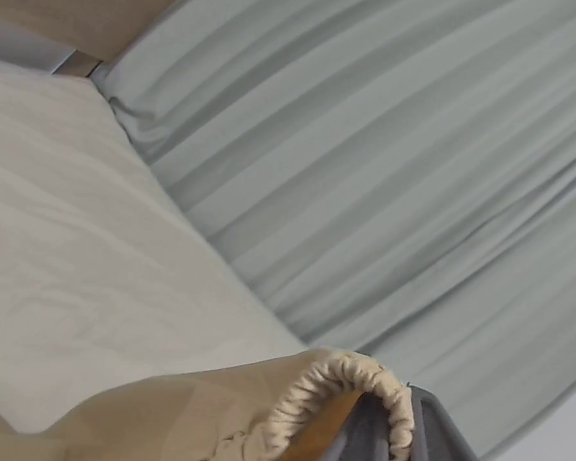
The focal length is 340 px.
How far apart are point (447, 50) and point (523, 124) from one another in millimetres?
468

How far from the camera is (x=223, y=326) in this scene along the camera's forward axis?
0.98m

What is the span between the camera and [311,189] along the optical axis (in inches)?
49.26

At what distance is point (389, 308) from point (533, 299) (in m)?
0.75

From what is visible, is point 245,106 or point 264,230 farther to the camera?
point 264,230

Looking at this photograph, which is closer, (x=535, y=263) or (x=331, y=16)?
(x=331, y=16)

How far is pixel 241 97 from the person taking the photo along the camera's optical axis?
1.17m

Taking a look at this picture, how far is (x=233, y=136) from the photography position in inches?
48.07

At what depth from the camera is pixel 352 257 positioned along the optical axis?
4.305ft

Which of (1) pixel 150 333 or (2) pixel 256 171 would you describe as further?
(2) pixel 256 171

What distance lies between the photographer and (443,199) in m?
1.24

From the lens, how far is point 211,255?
1240 mm

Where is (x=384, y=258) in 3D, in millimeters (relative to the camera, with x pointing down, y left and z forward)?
(118, -385, 1322)

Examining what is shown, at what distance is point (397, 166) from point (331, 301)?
617mm

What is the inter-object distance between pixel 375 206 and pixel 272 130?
0.48 m

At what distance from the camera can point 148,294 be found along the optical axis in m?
0.79

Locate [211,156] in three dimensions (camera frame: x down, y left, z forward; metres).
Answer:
(-0.265, 0.286, 1.251)

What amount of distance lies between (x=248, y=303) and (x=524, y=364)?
4.704 feet

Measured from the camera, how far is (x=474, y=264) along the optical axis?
1.25 metres

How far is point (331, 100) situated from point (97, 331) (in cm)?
98.7

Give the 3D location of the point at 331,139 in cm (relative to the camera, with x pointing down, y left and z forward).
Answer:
(-33.2, -14.9, 119.8)
